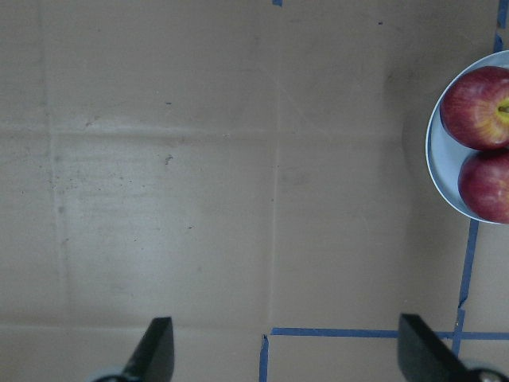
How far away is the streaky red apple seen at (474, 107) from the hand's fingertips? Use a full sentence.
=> The streaky red apple seen at (474, 107) sits 28.2 centimeters from the gripper's fingertips.
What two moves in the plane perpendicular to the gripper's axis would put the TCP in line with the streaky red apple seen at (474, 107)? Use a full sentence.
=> The in-plane displacement from the gripper axis to the streaky red apple seen at (474, 107) amounts to 18.1 centimeters right and 11.6 centimeters up.
